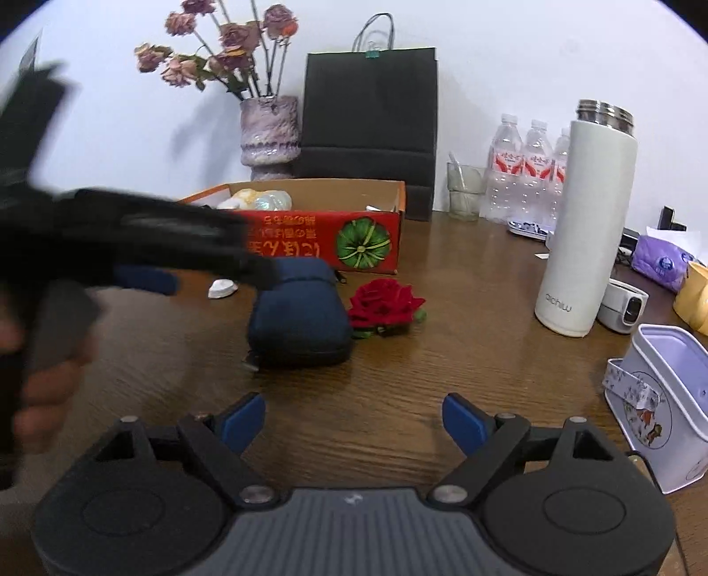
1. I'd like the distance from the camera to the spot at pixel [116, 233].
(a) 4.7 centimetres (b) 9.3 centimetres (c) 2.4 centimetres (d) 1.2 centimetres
b
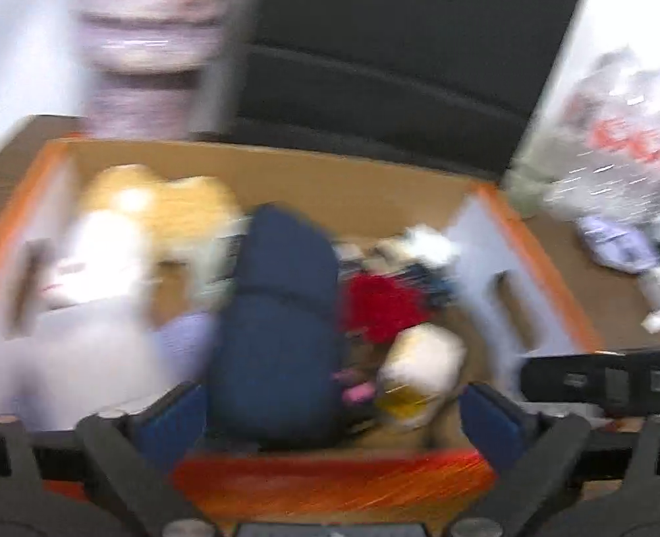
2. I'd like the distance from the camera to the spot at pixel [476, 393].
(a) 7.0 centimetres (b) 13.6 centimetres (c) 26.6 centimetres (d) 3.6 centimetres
b
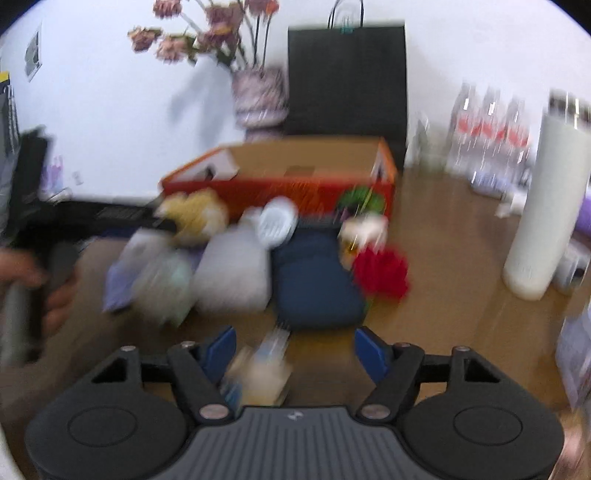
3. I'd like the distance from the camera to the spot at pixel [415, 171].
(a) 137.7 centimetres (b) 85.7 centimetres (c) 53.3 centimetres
c
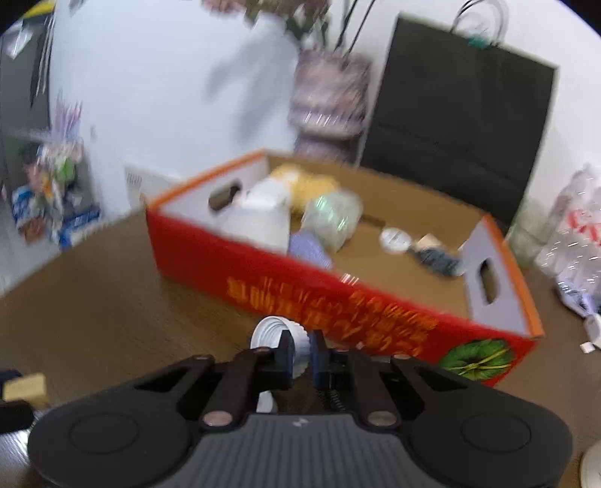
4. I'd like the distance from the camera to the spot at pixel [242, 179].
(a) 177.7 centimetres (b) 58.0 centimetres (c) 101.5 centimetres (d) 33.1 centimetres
d
